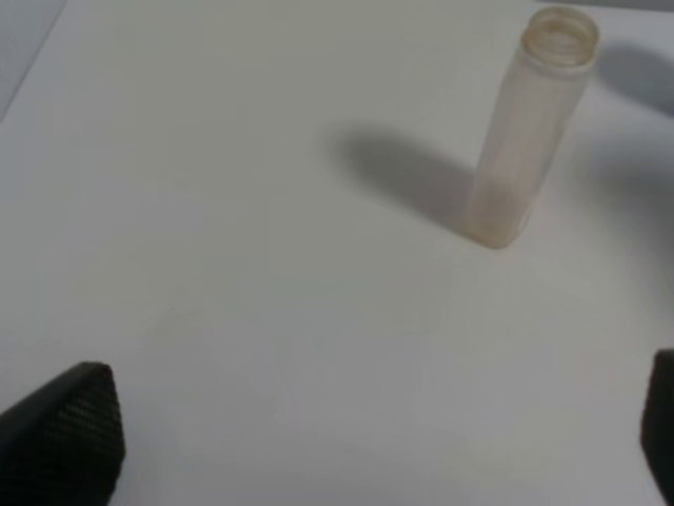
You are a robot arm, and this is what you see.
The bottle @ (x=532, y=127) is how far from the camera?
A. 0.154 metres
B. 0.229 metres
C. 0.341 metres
C. 0.341 metres
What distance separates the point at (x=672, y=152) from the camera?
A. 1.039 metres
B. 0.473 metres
B. 0.473 metres
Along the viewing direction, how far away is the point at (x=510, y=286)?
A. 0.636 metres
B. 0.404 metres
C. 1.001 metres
B. 0.404 metres
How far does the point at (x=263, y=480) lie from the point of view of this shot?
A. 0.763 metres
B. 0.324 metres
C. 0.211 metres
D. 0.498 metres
B. 0.324 metres
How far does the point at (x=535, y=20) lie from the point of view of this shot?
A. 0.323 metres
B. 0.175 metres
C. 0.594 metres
A. 0.323 metres
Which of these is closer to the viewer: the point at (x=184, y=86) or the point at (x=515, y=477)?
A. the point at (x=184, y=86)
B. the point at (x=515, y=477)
B. the point at (x=515, y=477)
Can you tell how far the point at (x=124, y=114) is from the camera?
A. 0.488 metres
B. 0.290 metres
A. 0.488 metres
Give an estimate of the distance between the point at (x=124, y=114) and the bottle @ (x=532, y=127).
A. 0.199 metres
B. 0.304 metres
B. 0.304 metres
